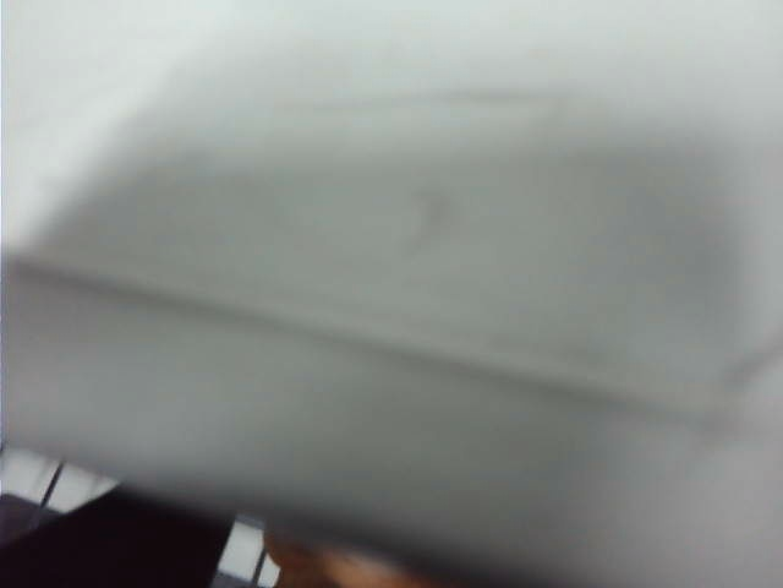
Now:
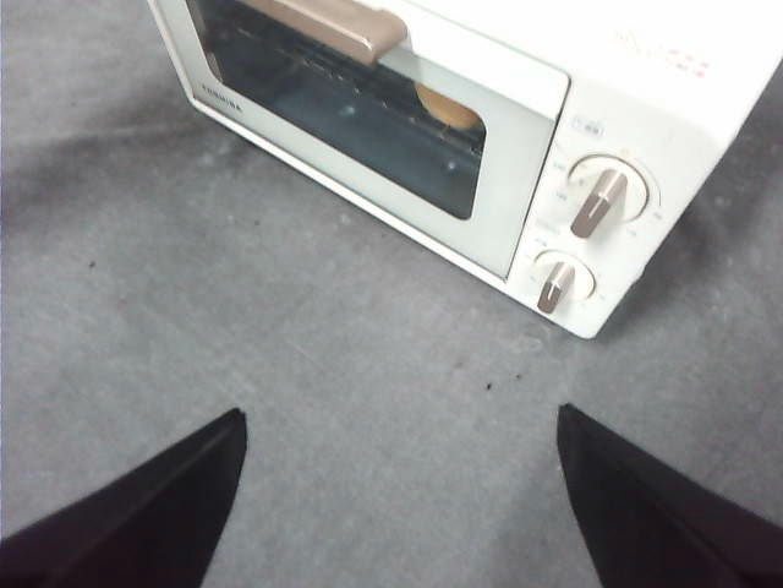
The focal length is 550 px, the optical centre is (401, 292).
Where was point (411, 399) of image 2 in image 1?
out of view
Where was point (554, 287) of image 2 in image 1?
out of view
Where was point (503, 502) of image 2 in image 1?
out of view
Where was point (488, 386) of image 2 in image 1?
out of view
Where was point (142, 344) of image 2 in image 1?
out of view
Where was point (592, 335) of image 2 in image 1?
out of view
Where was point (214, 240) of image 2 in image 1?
out of view
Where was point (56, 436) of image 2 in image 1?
out of view
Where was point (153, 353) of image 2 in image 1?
out of view
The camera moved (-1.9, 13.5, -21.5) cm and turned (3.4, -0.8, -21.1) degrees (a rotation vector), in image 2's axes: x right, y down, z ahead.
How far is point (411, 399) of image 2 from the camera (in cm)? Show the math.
Same point in image 1: out of view, so can't triangulate
Depth by eye: about 35.8 cm
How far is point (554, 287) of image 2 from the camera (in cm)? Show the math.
Same point in image 1: out of view, so can't triangulate
Depth by eye: about 30.4 cm
